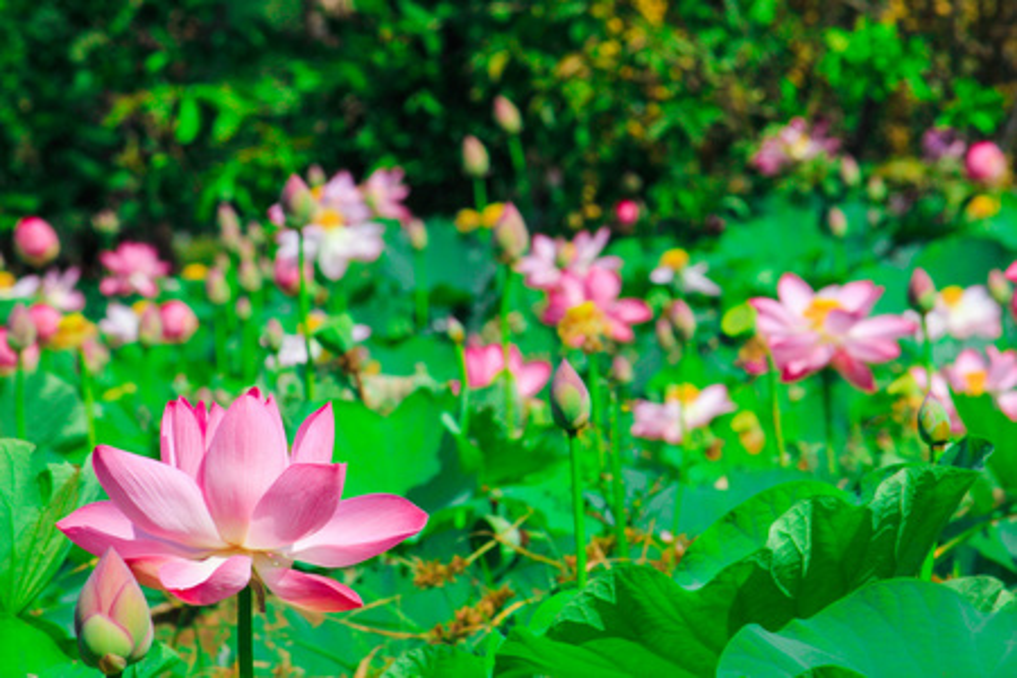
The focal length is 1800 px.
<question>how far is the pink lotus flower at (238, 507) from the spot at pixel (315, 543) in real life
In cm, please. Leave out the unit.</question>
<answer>5.1</answer>
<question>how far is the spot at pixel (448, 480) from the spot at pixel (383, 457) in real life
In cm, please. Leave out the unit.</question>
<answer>6.2</answer>
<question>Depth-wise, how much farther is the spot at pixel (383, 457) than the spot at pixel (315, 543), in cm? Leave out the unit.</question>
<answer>47.0</answer>
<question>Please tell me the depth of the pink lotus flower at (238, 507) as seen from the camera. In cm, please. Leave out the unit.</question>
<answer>104.6</answer>
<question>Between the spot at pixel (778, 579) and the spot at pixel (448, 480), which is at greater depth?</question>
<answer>spot at pixel (448, 480)</answer>
